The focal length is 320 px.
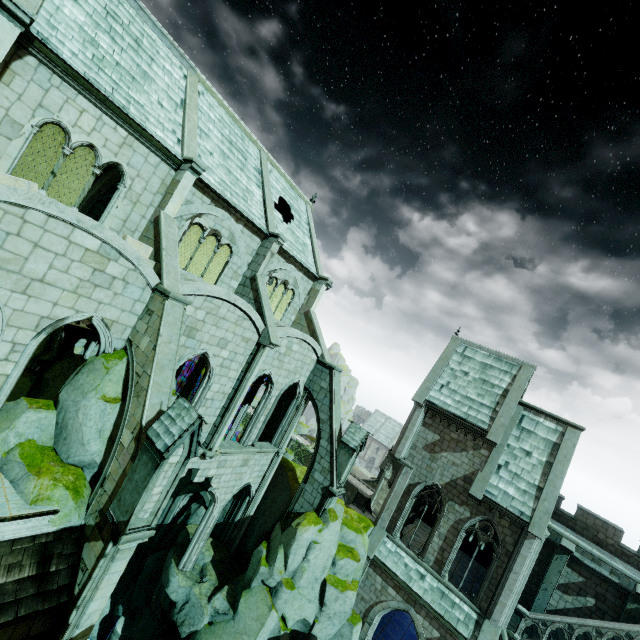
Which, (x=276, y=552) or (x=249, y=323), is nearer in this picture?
(x=249, y=323)

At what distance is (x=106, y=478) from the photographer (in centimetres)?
937

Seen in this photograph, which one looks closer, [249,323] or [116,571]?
[116,571]

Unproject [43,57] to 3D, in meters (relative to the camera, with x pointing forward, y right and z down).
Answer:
(9.77, -8.44, -8.01)

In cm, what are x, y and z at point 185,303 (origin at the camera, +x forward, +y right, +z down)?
(1119, -470, -58)

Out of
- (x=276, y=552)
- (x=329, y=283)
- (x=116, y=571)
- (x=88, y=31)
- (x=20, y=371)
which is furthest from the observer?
(x=329, y=283)

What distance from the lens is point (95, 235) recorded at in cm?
948

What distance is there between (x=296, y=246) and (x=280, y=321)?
5.43m

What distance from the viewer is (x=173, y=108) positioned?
1468 centimetres

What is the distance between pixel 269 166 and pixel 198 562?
25.4 metres

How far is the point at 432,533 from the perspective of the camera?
63.2ft

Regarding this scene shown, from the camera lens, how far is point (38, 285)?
8.95 m

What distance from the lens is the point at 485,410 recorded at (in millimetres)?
20109

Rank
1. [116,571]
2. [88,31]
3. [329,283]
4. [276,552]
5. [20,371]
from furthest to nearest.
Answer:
1. [329,283]
2. [276,552]
3. [88,31]
4. [20,371]
5. [116,571]

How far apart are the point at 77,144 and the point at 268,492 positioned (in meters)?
20.5

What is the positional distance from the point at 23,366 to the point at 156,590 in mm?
16905

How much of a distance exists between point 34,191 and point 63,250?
5.65 ft

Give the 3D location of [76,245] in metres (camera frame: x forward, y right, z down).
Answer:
(9.28, -7.06, -2.16)

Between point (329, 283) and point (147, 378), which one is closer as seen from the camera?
point (147, 378)

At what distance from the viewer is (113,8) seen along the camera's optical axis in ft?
43.3

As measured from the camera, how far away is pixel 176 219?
14602 mm

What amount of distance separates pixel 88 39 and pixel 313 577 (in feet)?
83.1

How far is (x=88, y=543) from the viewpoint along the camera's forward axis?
885cm
